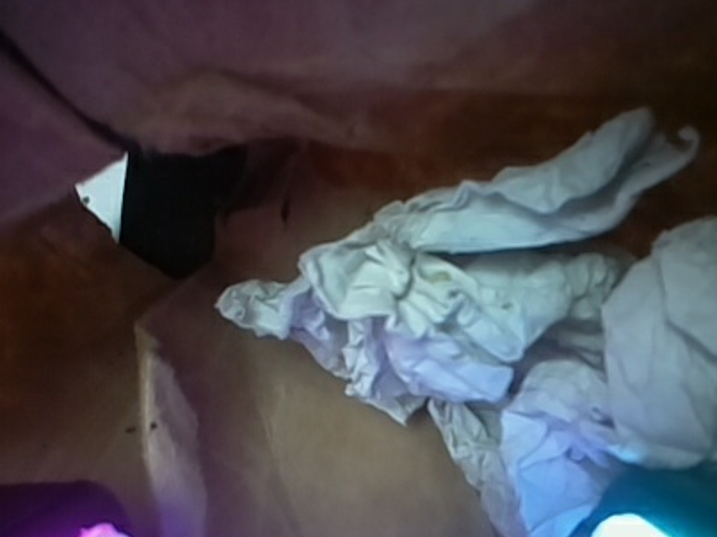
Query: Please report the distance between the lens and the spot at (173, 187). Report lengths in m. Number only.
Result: 0.092
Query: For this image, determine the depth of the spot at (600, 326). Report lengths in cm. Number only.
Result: 6.2
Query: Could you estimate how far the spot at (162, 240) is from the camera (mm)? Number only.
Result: 94
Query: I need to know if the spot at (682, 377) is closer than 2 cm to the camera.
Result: No
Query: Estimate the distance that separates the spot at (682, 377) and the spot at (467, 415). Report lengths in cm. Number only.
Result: 2.8
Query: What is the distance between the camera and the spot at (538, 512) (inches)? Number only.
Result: 2.6
